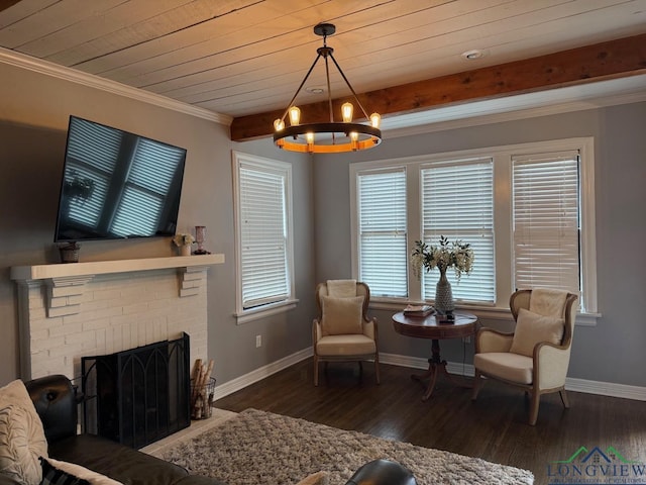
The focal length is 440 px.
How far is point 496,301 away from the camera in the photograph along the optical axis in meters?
4.39

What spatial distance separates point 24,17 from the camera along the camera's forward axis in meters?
2.20

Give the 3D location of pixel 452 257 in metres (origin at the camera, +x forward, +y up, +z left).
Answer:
(4.21, -0.14, -1.25)

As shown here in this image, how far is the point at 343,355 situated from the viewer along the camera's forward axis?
13.9 feet

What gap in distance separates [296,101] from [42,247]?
2.20m

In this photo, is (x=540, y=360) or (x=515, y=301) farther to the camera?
(x=515, y=301)

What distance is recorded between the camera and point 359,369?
470 cm

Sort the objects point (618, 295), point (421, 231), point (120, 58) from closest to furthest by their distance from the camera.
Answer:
1. point (120, 58)
2. point (618, 295)
3. point (421, 231)

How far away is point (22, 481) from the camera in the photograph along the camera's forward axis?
5.57 feet

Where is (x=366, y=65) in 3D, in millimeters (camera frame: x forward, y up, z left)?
(2906, 1179, -292)

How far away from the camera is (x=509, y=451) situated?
9.68ft

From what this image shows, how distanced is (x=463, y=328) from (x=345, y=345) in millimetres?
1112

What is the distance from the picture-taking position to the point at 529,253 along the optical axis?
167 inches

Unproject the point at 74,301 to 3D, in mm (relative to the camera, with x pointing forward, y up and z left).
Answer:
(2834, -383, 1614)

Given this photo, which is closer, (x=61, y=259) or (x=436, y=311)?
(x=61, y=259)

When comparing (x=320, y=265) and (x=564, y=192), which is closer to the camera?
(x=564, y=192)

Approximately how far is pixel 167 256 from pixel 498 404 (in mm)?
3054

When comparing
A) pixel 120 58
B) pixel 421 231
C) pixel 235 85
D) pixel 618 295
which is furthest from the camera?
pixel 421 231

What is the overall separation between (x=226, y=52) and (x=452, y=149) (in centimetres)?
273

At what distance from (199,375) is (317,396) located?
3.60ft

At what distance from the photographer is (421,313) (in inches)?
169

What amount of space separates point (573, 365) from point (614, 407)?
49 centimetres

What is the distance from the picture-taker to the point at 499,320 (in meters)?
4.37
